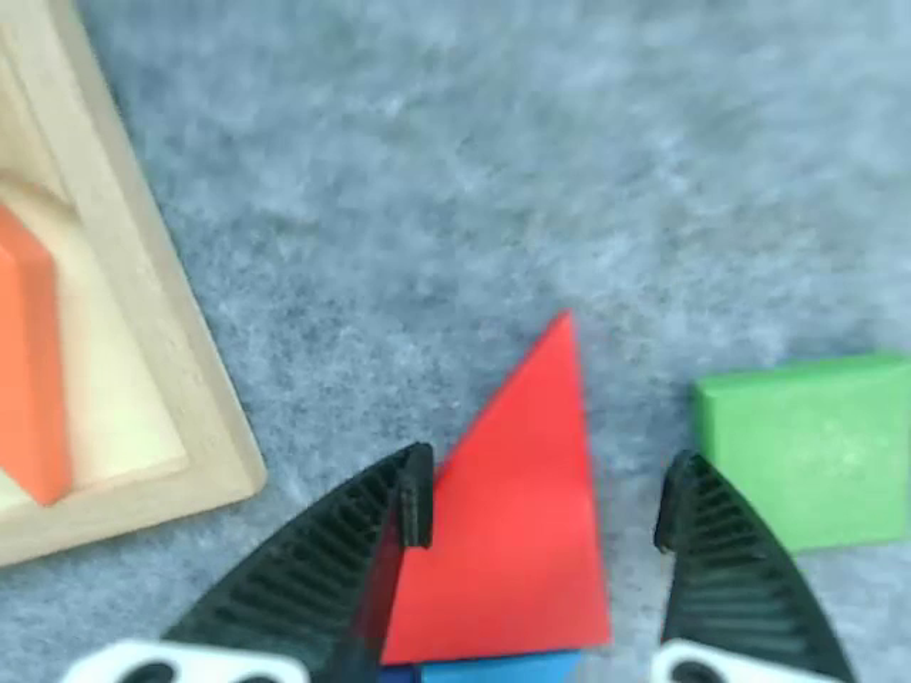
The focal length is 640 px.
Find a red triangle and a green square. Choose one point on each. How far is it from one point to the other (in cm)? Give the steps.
Red triangle: at (507, 582), depth ~ 12.4 cm
Green square: at (812, 437), depth ~ 11.0 cm
Difference in the image plane ~ 5.9 cm
Depth difference = 12.4 - 11.0 = 1.4 cm
Distance = sqrt(difference in the image plane**2 + depth difference**2) = sqrt(5.9**2 + 1.4**2) = 6.1 cm
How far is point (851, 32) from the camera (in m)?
0.099
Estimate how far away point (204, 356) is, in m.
0.118
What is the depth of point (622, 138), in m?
0.106
